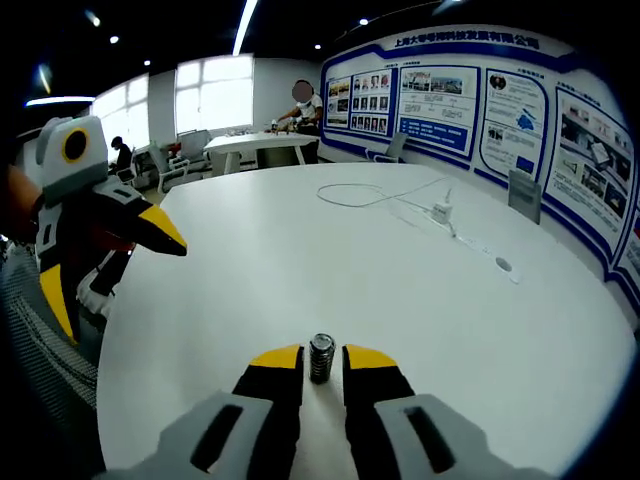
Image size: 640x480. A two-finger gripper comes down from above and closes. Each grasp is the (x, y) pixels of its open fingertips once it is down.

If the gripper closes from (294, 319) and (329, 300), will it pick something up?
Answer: No

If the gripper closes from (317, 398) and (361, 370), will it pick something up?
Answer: No

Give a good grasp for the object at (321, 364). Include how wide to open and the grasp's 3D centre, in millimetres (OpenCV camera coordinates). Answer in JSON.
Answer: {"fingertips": [[295, 360], [344, 364]], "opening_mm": 35, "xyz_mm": [-3, 81, 132]}

